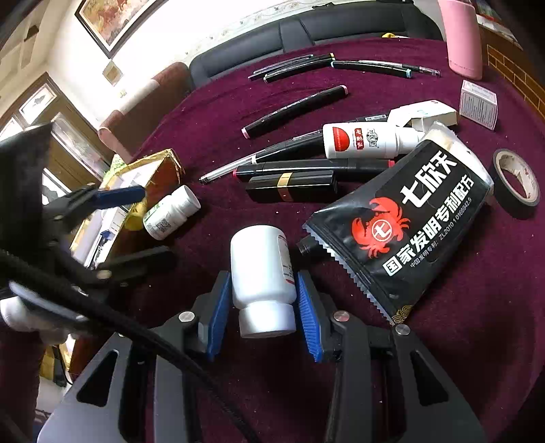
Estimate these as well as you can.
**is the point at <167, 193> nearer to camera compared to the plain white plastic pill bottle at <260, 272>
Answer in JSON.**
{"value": false}

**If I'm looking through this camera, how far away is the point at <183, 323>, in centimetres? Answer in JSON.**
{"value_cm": 7.1}

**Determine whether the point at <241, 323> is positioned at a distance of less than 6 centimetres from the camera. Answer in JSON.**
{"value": false}

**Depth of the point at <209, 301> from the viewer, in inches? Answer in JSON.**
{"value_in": 3.4}

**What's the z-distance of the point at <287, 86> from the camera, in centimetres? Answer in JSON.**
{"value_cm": 30.1}

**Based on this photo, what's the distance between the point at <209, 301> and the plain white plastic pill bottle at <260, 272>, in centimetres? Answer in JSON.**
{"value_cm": 2.9}

